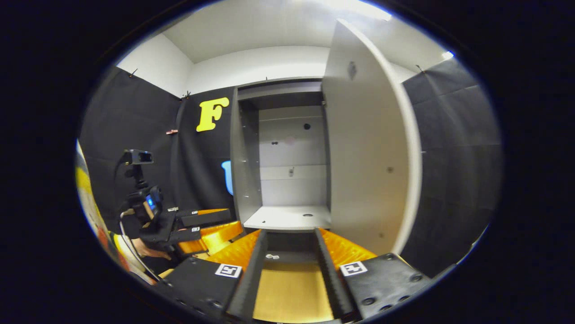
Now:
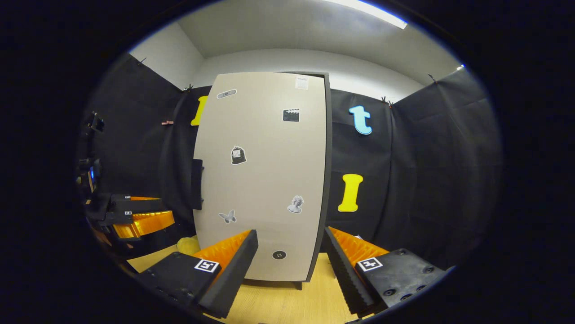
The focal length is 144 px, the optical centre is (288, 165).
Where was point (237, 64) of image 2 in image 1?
[230, 66]
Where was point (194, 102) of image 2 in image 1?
[196, 108]
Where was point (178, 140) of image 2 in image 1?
[187, 147]
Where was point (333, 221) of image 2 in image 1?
hidden
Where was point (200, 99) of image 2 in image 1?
[201, 105]
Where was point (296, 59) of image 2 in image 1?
[288, 57]
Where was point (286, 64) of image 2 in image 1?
[279, 62]
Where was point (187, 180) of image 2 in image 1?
[203, 185]
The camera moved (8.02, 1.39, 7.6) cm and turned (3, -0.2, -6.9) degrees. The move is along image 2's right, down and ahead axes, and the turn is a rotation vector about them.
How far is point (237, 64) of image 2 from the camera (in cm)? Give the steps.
In image 1: (230, 66)
Lens distortion: too large to triangulate
Depth by eye ≈ 124.1 cm
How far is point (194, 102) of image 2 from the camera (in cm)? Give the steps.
In image 1: (196, 108)
Lens distortion: too large to triangulate
Depth by eye ≈ 95.2 cm
